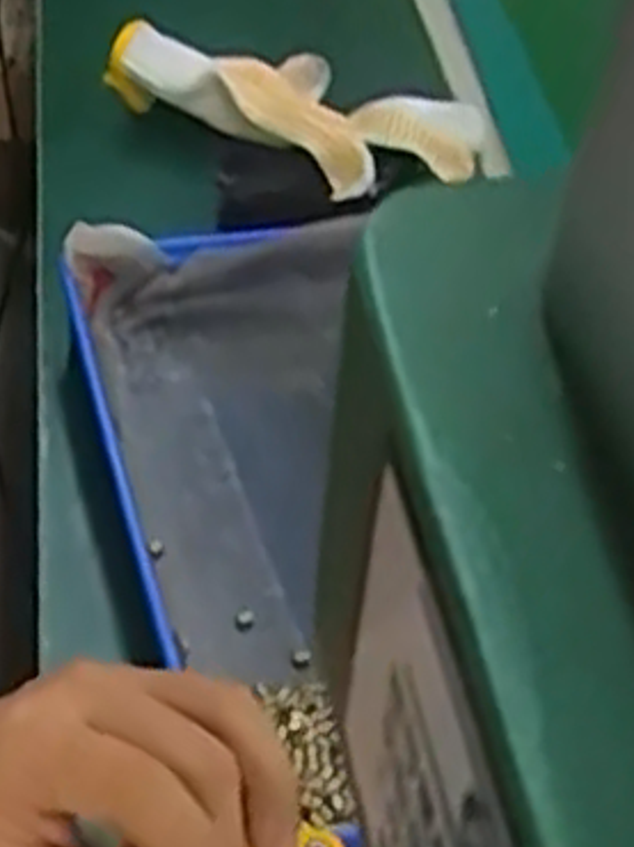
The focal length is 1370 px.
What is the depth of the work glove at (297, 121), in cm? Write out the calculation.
Edge pixels: (109, 54), (477, 174)
True size: about 21.4 cm
Size in pixels = sqrt((477 - 109)^2 + (174 - 54)^2) = 387 px
Depth = focal length * true size / size in pixels = 1370 * 21.4 / 387 = 75.8 cm
